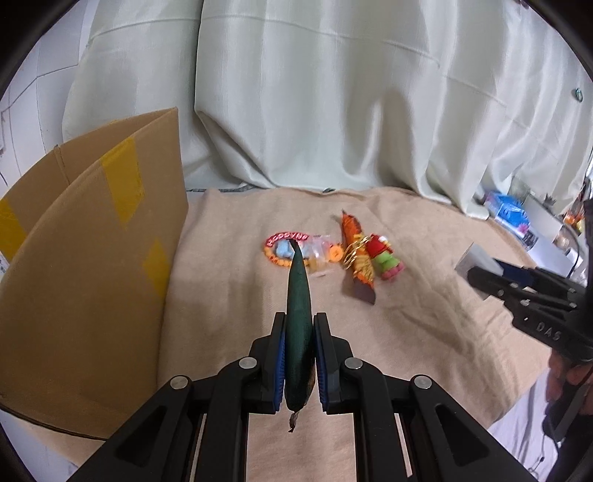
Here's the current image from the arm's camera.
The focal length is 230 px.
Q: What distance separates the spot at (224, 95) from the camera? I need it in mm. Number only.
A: 240
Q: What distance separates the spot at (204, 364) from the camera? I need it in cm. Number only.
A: 19.5
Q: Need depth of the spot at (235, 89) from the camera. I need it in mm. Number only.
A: 241
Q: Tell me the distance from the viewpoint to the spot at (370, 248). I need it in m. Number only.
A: 0.274
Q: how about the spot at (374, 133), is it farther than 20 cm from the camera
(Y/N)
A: Y
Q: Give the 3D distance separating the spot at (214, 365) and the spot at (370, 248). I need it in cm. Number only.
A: 22.2
